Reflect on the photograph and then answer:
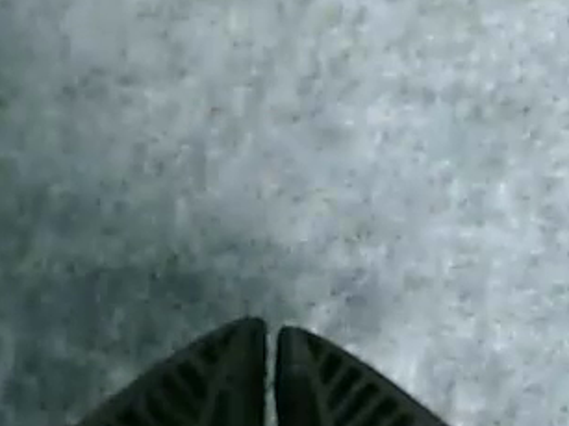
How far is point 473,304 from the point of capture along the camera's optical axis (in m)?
0.141

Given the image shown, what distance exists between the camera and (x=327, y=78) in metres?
0.149

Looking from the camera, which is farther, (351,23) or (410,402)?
(351,23)

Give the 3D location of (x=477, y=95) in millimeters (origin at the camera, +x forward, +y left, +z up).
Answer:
(147, -34, 21)

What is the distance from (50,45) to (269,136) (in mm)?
43

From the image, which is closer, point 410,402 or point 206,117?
point 410,402

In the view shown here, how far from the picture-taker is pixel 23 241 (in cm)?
14.6

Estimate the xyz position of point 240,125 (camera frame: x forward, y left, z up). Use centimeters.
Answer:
(14.8, 0.8, 1.6)

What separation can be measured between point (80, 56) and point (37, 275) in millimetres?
39

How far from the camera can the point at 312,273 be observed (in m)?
0.143

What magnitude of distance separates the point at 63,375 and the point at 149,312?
0.017 meters

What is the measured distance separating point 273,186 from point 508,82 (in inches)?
1.81

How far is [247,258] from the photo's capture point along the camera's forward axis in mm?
144

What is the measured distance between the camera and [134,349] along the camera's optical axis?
14.3 cm

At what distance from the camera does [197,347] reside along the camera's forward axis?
0.117 meters

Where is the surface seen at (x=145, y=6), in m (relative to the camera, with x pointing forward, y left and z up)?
(0.152, 0.025, 0.038)

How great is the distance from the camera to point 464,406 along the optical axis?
0.455ft

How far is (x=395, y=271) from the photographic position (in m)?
0.143

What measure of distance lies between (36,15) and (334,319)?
76 millimetres

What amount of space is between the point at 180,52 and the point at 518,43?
0.199 ft

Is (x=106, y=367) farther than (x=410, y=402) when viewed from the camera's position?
Yes
